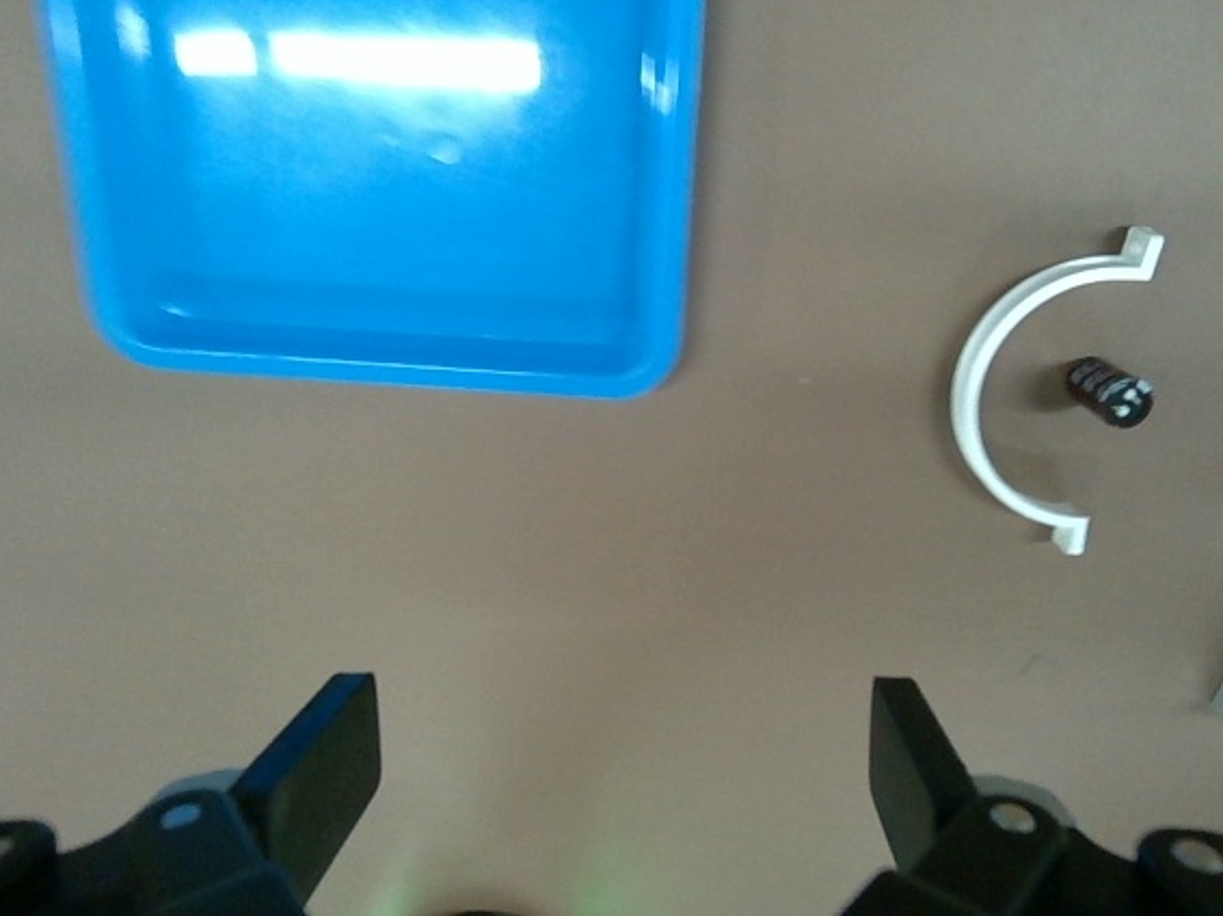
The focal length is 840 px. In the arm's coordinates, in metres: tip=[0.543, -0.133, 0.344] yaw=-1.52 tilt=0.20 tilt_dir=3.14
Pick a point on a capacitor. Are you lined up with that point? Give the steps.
Capacitor: at (1105, 387)
Where the gripper would land: (662, 356)
Error right in the picture ~ 0.245 m
Error up in the picture ~ -0.020 m
Picture right, in the arm's axes = (cos(yaw), sin(yaw)) = (cos(-1.52), sin(-1.52)) = (0.051, -0.999)
Picture up, in the arm's axes = (-sin(yaw), cos(yaw)) = (0.999, 0.051)
Move = error right * picture right + error up * picture up = 0.245 * (0.051, -0.999) + (-0.020) * (0.999, 0.051) = (-0.007, -0.246) m
New position = tip + move = (0.543, -0.133) + (-0.007, -0.246) = (0.536, -0.379) m
Length of the move = sqrt((-0.007)**2 + (-0.246)**2) = 0.246 m
Lined up (within 0.02 m)? 0.246 >= 0.02, so no
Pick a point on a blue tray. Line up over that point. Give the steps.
Blue tray: at (379, 115)
Where the gripper would land: (662, 356)
Error right in the picture ~ -0.152 m
Error up in the picture ~ 0.134 m
Picture right, in the arm's axes = (cos(yaw), sin(yaw)) = (cos(-1.52), sin(-1.52)) = (0.051, -0.999)
Picture up, in the arm's axes = (-sin(yaw), cos(yaw)) = (0.999, 0.051)
Move = error right * picture right + error up * picture up = -0.152 * (0.051, -0.999) + 0.134 * (0.999, 0.051) = (0.126, 0.159) m
New position = tip + move = (0.543, -0.133) + (0.126, 0.159) = (0.669, 0.026) m
Length of the move = sqrt(0.126**2 + 0.159**2) = 0.203 m
Lined up before moving (within 0.02 m)? 0.203 >= 0.02, so no
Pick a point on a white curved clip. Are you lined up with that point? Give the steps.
White curved clip: at (1133, 266)
Where the gripper would land: (662, 356)
Error right in the picture ~ 0.262 m
Error up in the picture ~ 0.044 m
Picture right, in the arm's axes = (cos(yaw), sin(yaw)) = (cos(-1.52), sin(-1.52)) = (0.051, -0.999)
Picture up, in the arm's axes = (-sin(yaw), cos(yaw)) = (0.999, 0.051)
Move = error right * picture right + error up * picture up = 0.262 * (0.051, -0.999) + 0.044 * (0.999, 0.051) = (0.057, -0.259) m
New position = tip + move = (0.543, -0.133) + (0.057, -0.259) = (0.600, -0.392) m
Length of the move = sqrt(0.057**2 + (-0.259)**2) = 0.265 m
Lined up (within 0.02 m)? 0.265 >= 0.02, so no
